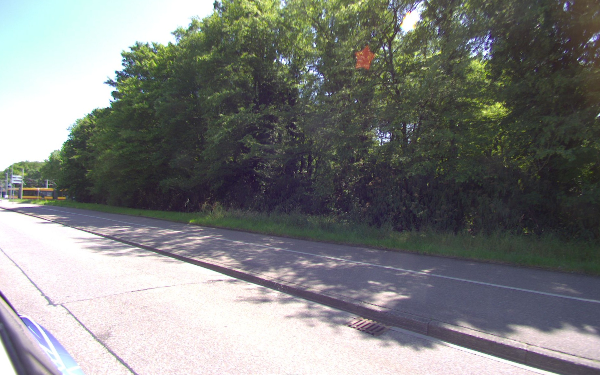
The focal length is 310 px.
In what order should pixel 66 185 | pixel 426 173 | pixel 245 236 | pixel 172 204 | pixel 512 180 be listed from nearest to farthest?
pixel 512 180, pixel 426 173, pixel 245 236, pixel 172 204, pixel 66 185

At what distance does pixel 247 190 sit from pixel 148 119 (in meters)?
11.0

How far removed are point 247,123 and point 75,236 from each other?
938 centimetres

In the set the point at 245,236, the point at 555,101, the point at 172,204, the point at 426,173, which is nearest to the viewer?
the point at 555,101

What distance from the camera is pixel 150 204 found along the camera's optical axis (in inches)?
1191

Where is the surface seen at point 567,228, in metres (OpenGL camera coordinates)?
(8.78, -1.33, -10.05)

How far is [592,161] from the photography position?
8.91 m

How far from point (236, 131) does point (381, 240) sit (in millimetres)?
11809

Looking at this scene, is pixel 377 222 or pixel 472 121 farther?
pixel 377 222

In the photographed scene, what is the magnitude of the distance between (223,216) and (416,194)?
9130 mm

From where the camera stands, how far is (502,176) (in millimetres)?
10136

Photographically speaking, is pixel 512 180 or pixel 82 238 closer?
pixel 512 180

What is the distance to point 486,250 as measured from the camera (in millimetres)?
8081

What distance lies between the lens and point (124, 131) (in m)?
28.1

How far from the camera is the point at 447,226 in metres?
10.5

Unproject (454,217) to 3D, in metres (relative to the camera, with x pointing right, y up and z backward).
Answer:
(5.62, -1.08, -11.02)

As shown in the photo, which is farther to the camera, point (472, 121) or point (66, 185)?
point (66, 185)

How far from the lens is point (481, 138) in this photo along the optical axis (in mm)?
9563

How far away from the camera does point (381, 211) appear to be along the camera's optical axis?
38.7ft

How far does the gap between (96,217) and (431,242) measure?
2342 centimetres

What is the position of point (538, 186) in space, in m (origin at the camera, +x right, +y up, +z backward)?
(7.94, 0.00, -10.16)

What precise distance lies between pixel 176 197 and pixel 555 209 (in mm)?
28842

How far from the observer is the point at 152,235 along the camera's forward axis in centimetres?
1245
